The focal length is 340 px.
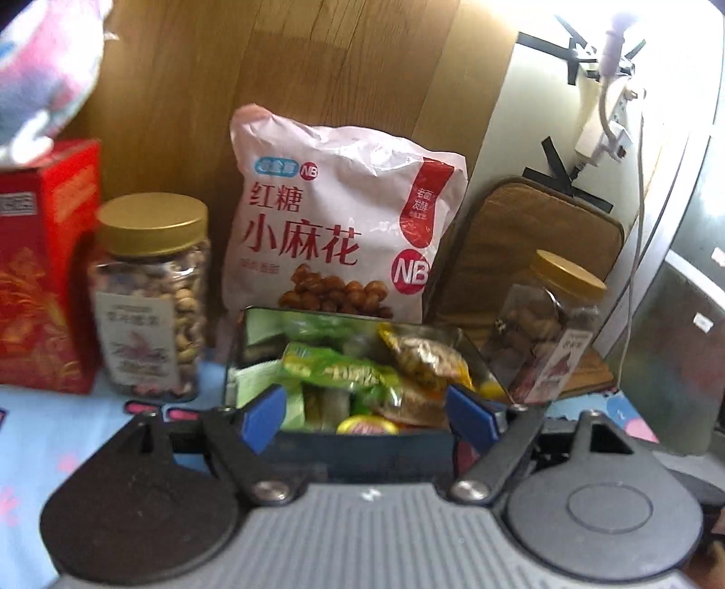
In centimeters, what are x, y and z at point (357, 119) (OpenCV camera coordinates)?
(-1.3, -17.9, 28.0)

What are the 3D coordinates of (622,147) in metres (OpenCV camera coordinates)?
(0.317, -0.206, 0.300)

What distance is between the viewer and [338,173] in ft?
0.855

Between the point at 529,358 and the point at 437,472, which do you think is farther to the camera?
the point at 529,358

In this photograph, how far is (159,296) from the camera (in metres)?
0.199

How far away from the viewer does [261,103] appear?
0.246 meters

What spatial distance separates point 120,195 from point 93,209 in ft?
0.190

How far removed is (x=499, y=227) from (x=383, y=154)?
0.182 meters

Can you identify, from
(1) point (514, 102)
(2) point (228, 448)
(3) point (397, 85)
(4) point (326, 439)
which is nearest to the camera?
(2) point (228, 448)

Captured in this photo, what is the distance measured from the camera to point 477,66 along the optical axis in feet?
0.889

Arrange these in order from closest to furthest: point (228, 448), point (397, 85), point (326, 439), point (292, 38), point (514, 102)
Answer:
point (228, 448) < point (326, 439) < point (292, 38) < point (397, 85) < point (514, 102)

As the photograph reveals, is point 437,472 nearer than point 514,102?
Yes

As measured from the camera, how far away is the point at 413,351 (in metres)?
0.273

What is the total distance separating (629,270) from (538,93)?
1.292ft

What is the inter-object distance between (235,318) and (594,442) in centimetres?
28.6

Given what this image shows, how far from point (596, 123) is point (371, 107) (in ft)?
0.955

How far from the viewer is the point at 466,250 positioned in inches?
15.58

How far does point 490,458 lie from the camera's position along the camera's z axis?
2.71 inches

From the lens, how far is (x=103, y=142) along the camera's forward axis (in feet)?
0.687

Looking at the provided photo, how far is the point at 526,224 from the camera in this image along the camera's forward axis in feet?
1.274

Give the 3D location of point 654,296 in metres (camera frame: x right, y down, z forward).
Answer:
(0.523, -0.028, 0.459)

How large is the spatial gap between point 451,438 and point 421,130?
28.2 centimetres

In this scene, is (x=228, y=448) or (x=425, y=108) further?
(x=425, y=108)
